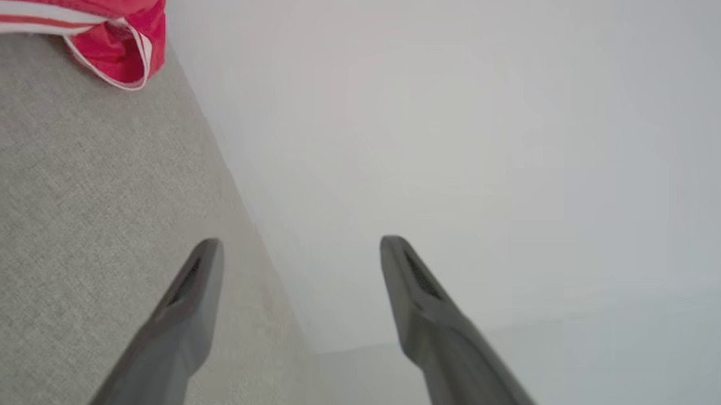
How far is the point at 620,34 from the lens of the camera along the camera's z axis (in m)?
0.473

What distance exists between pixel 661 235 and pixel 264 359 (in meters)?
0.621

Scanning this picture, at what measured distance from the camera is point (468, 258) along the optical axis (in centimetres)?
70.3

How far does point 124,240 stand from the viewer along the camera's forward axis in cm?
21.3

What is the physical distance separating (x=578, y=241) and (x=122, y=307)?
65.8cm

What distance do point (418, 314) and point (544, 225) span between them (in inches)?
24.86

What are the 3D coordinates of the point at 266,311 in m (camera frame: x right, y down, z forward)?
(-0.097, 0.112, 0.400)

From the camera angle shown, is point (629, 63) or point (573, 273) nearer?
point (629, 63)

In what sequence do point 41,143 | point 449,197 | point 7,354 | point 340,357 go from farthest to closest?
point 340,357
point 449,197
point 41,143
point 7,354

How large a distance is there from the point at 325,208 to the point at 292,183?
71mm

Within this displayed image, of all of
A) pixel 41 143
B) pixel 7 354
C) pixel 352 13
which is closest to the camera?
pixel 7 354

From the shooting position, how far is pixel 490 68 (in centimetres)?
51.8

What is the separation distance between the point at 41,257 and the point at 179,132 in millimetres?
176

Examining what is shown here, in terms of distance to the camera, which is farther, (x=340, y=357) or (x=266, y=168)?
(x=340, y=357)

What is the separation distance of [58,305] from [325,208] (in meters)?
0.498

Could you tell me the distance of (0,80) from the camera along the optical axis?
157 mm

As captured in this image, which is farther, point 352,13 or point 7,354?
point 352,13

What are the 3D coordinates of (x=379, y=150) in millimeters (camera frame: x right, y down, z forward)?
(25, -77, 593)

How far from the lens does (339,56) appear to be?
1.684 ft

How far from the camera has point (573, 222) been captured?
64.9 cm

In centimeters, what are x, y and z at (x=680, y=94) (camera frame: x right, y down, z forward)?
(38.2, -13.0, 51.7)

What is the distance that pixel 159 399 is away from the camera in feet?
0.209

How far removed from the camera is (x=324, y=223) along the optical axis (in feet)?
2.208
